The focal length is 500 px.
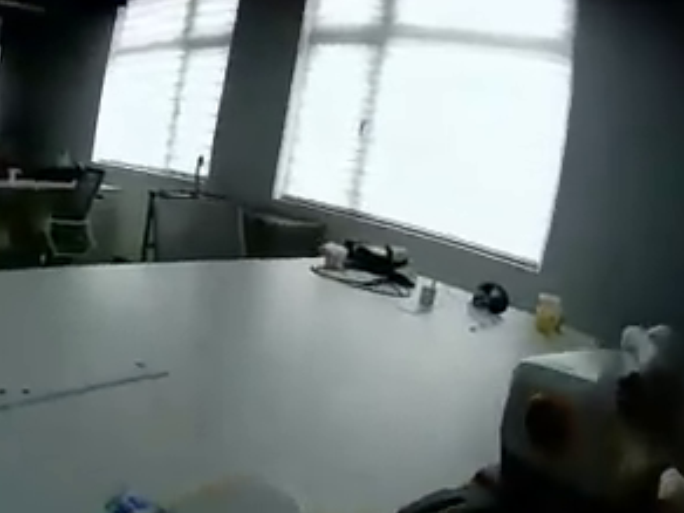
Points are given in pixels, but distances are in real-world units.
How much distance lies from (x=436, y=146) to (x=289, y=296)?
5.679ft

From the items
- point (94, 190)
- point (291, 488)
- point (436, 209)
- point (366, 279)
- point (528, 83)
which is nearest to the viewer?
point (291, 488)

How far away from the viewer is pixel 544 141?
239.2cm

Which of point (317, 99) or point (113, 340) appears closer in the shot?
point (113, 340)

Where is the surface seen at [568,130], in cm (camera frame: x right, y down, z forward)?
(118.1, -65.5, 229.4)

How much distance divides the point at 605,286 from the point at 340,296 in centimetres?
152.3

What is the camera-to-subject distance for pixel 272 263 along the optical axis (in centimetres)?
174.2

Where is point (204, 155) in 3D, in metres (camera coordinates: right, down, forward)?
(-1.037, -0.797, 3.677)

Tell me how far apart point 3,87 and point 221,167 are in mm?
3889

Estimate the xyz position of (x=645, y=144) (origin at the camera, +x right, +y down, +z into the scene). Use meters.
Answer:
(1.514, -0.571, 2.047)

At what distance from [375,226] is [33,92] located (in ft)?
15.794

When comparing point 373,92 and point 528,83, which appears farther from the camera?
point 373,92

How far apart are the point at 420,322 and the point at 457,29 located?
6.509 feet

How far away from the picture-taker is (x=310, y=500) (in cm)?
48.6

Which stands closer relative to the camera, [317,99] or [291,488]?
[291,488]

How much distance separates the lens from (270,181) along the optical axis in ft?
10.909

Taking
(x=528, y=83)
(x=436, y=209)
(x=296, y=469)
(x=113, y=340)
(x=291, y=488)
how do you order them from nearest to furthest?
(x=291, y=488) < (x=296, y=469) < (x=113, y=340) < (x=528, y=83) < (x=436, y=209)

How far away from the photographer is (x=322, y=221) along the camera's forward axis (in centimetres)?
312.7

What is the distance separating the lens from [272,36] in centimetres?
326.9

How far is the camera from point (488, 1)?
2.485 m

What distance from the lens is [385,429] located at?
2.288ft

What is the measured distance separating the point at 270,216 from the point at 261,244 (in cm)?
35.8

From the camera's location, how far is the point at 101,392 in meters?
0.587
